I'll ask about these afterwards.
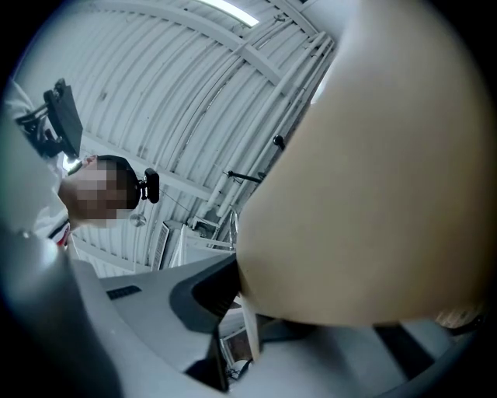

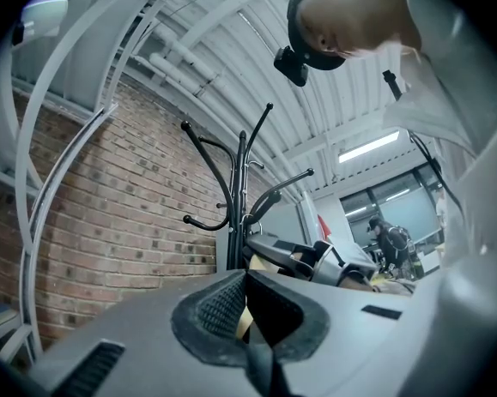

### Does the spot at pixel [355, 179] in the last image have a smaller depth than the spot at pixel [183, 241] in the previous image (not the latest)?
No

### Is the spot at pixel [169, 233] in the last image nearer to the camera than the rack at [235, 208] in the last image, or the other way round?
The rack at [235, 208] in the last image

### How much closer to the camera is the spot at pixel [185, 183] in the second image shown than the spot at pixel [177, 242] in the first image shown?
0.7 m

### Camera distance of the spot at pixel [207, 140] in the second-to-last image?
1.4 m

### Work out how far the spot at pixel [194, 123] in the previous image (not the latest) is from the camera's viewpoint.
1.3 m

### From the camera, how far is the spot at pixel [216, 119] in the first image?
1.4 m

